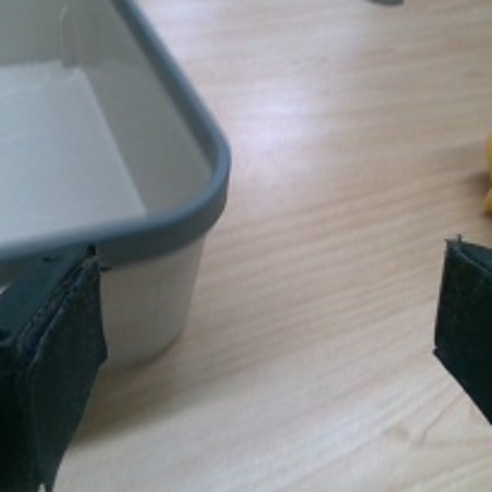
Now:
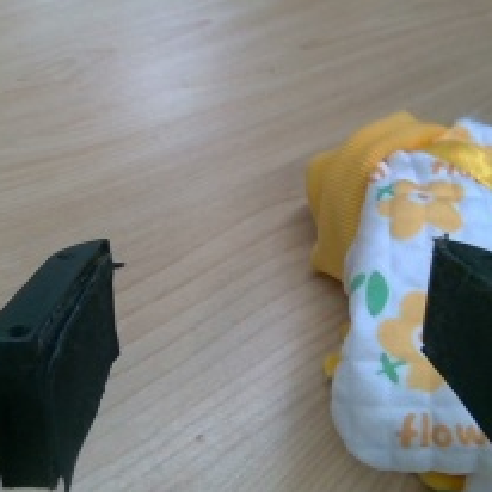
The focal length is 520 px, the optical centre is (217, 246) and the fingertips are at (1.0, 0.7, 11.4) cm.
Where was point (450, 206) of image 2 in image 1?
out of view
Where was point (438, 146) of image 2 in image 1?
out of view
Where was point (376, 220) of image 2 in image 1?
out of view
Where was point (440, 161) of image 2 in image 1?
out of view
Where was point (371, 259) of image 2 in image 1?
out of view
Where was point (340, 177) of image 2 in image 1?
out of view
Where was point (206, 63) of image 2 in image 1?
[392, 76]
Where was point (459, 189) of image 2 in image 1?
out of view
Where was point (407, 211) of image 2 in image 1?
out of view
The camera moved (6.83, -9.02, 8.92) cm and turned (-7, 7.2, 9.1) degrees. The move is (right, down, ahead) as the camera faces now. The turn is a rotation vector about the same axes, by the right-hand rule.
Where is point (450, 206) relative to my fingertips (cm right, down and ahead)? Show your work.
Same point in image 1: out of view, so can't triangulate
Estimated depth ≈ 16.4 cm
Right of the camera = (x - centre x) · depth / focal length = (450 - 217) · 16.4 / 520 = 7.3 cm
Down from the camera = (y - centre y) · depth / focal length = (206 - 246) · 16.4 / 520 = -1.3 cm
From the fingertips = (right, down, depth) - fingertips = (7.3, -1.3, 16.4) - (1.0, 0.7, 11.4) = (6.3, -2.0, 5.0) cm
Between the fingers? no
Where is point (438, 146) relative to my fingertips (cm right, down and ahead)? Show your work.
Same point in image 1: out of view, so can't triangulate
Estimated depth ≈ 19.3 cm
Right of the camera = (x - centre x) · depth / focal length = (438 - 217) · 19.3 / 520 = 8.2 cm
Down from the camera = (y - centre y) · depth / focal length = (146 - 246) · 19.3 / 520 = -3.7 cm
From the fingertips = (right, down, depth) - fingertips = (8.2, -3.7, 19.3) - (1.0, 0.7, 11.4) = (7.2, -4.4, 7.9) cm
Between the fingers? no
